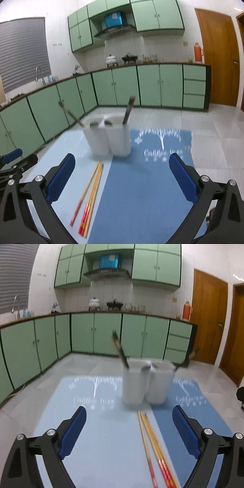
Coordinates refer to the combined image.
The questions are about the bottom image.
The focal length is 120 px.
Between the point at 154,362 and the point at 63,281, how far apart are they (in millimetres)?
2487

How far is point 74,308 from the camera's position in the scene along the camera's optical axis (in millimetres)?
2364

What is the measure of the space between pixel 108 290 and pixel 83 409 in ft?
8.386

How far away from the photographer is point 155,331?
5.849ft

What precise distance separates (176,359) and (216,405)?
1.047 meters

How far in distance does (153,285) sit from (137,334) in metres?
0.990

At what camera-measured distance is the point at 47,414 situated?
0.283m

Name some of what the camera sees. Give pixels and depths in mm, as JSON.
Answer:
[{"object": "white pot", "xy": [94, 303], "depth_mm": 1960}]

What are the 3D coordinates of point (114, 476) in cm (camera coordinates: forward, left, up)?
(15.9, 1.9, -20.7)

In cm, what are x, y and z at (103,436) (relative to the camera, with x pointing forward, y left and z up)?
(24.8, 4.7, -16.3)

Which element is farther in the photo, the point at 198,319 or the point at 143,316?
the point at 198,319

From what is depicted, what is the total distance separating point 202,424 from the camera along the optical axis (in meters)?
0.273

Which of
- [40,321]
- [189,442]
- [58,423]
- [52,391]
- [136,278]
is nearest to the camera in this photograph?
[189,442]

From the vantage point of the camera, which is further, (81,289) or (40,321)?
(81,289)

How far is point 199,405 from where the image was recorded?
353 mm

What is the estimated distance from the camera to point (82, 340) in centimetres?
207.6

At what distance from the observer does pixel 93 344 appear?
207.5 cm

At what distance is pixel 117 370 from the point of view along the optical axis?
166.9 cm
